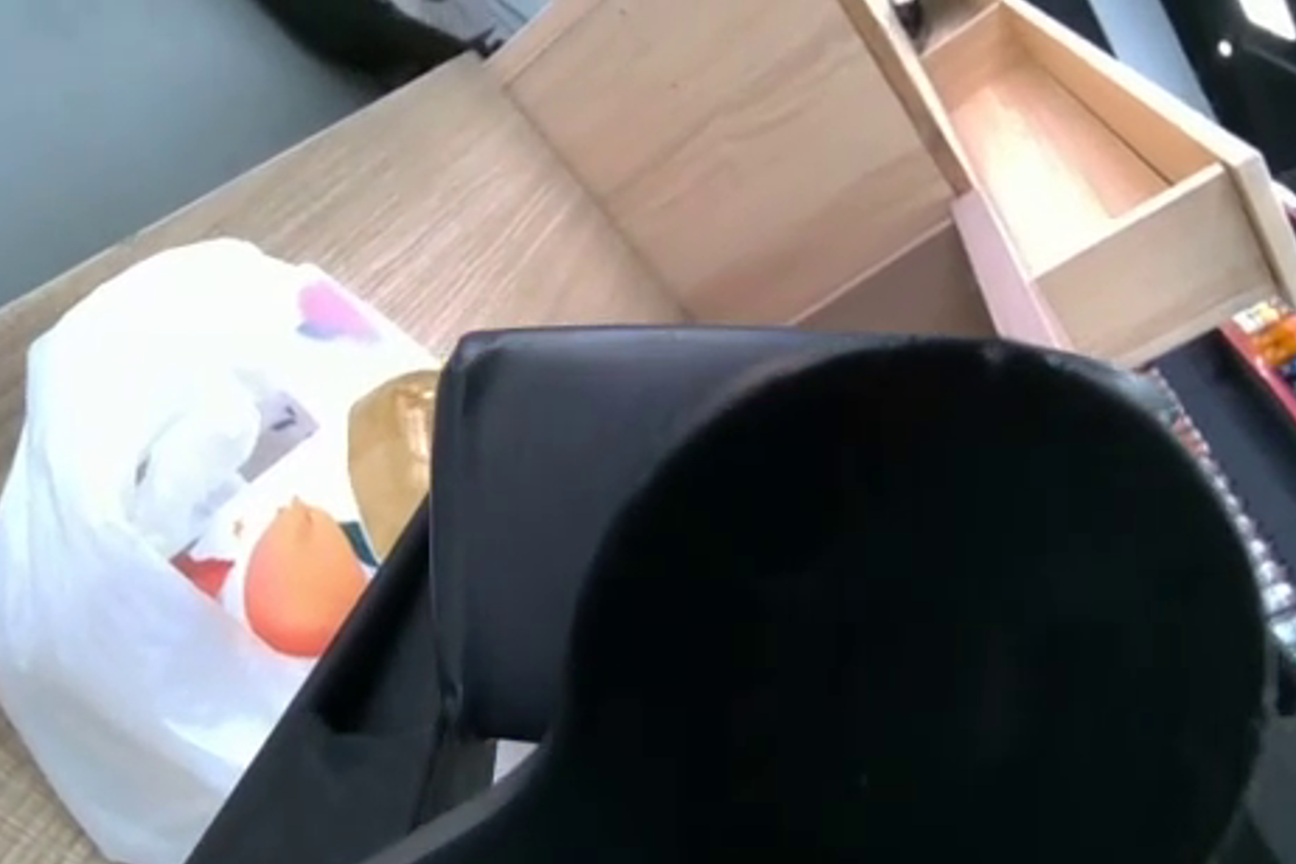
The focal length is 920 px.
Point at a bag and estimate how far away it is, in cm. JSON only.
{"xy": [211, 545], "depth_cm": 25.4}
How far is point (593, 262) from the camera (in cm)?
71.8
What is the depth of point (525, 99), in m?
0.739
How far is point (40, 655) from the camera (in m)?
0.232
